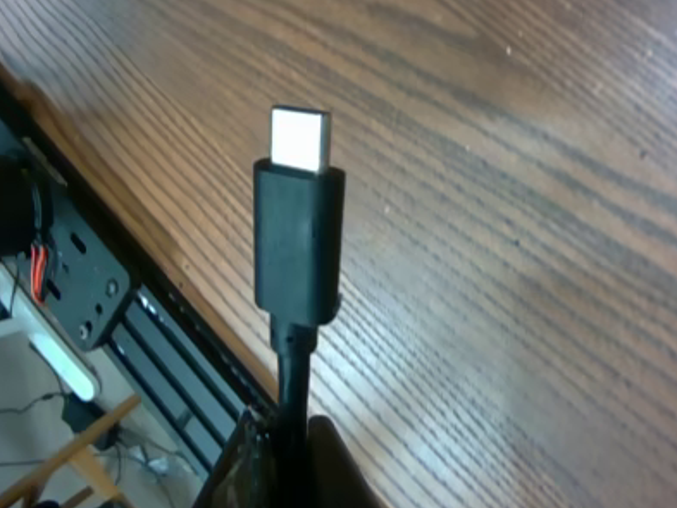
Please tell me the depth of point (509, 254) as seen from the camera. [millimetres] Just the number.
239
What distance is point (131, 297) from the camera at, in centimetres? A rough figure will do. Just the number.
31
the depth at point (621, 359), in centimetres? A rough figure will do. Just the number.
23
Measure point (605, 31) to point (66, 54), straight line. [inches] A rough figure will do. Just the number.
12
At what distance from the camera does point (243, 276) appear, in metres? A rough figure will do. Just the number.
0.30
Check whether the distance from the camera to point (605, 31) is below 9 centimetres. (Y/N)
N
